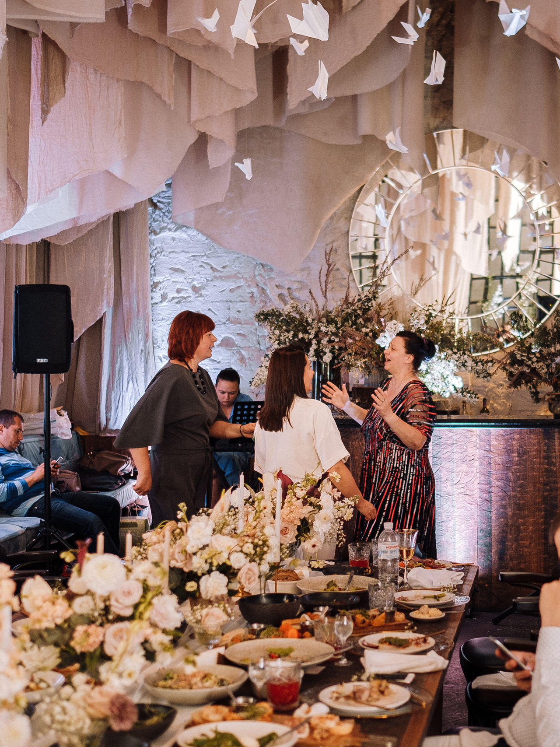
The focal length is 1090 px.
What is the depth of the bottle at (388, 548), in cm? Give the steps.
Endpoints: (387, 522), (389, 580)
Actual span ≈ 20.1 cm
Apparent span = √((389 − 387)² + (580 − 522)²) = 58 px
Distance = focal length × actual span / apparent span = 1090 × 20.1 / 58 = 377.7 cm
